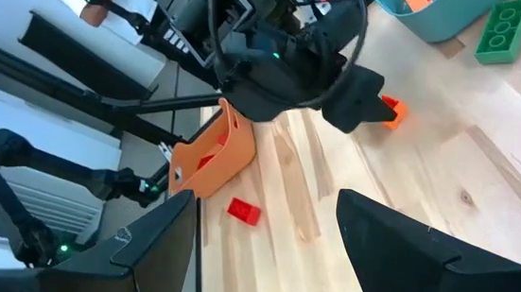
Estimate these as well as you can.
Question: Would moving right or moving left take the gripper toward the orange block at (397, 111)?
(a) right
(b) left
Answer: (a) right

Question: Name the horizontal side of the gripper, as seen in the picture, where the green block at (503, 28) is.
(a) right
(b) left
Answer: (a) right

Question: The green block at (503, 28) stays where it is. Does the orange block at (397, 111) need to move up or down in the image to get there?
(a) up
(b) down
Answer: (a) up

